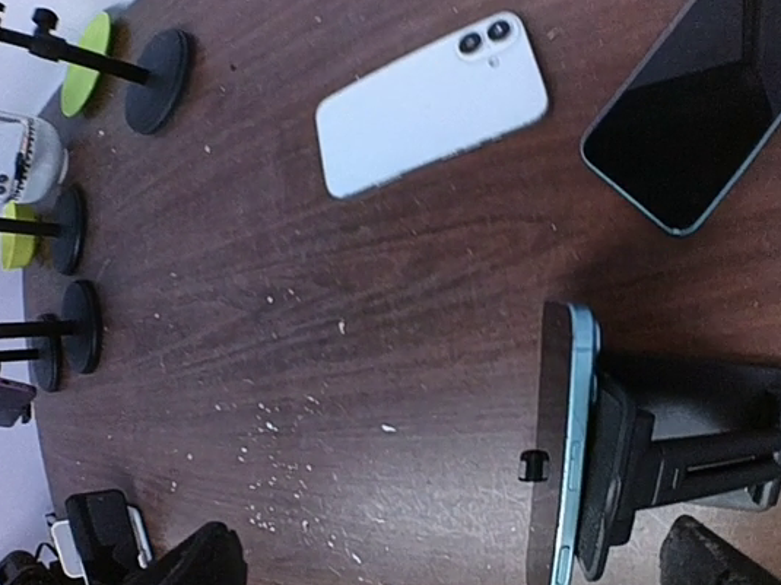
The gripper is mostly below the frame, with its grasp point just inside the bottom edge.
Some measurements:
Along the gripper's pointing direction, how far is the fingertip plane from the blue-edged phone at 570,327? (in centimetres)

Approx. 8.0 cm.

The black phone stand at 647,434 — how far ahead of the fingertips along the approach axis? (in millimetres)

Approx. 51 mm.

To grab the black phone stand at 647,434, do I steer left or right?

Right.

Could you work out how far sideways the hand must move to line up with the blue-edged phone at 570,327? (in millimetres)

Right 41 mm.

